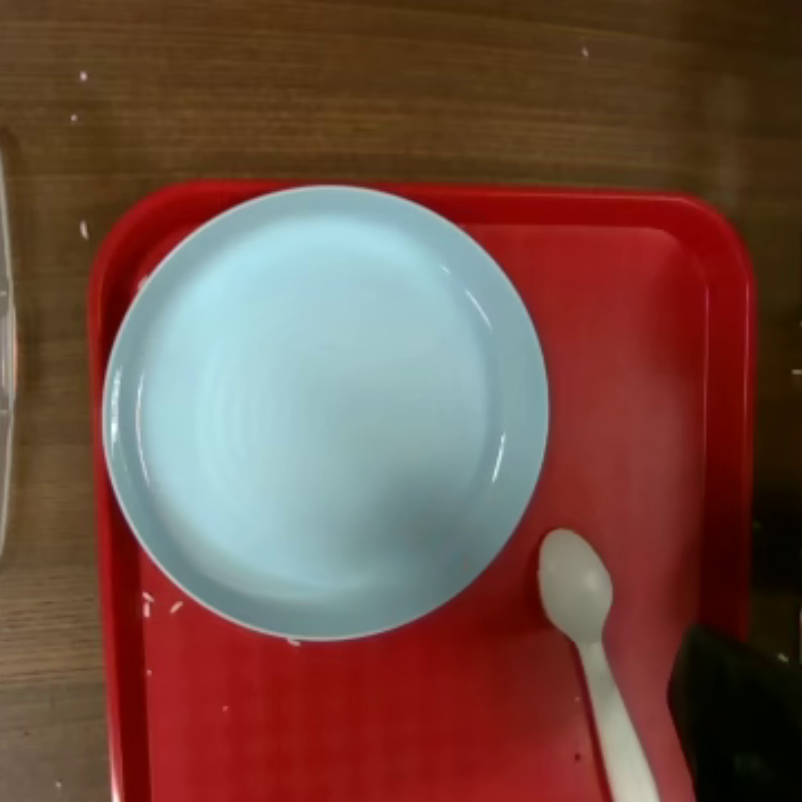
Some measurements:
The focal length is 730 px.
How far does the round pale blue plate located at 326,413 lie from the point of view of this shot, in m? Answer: It's about 0.312 metres away.
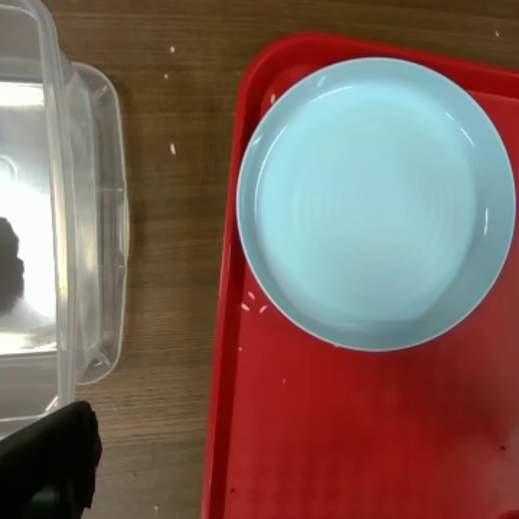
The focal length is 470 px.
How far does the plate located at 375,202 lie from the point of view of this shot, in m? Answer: It's about 0.316 metres away.
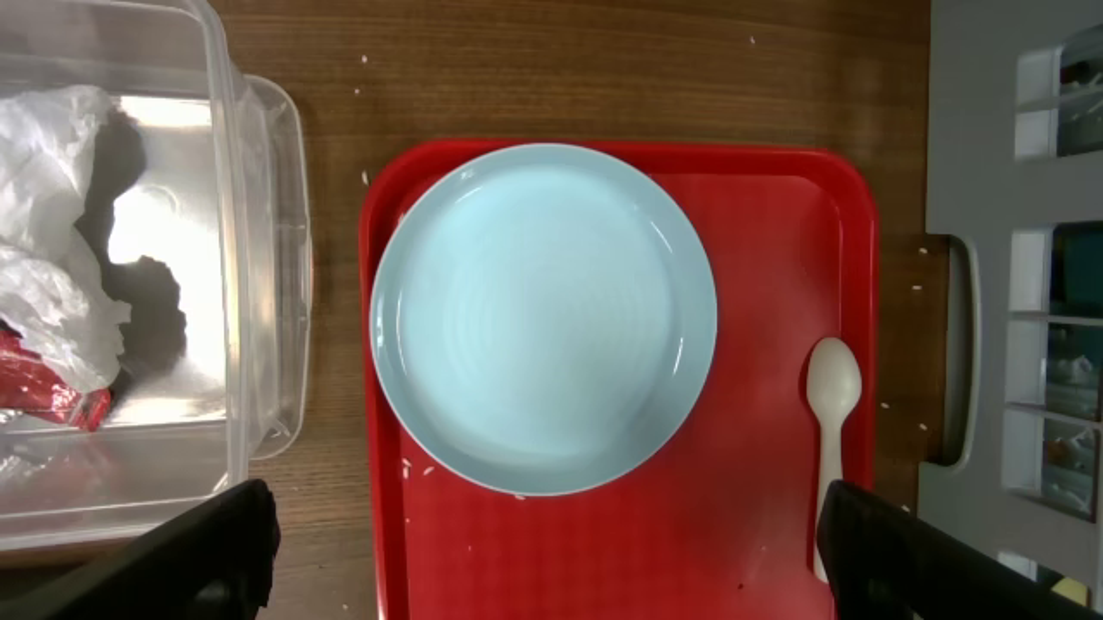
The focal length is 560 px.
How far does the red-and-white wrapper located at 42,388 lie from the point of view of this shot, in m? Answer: It's about 0.249 metres away.
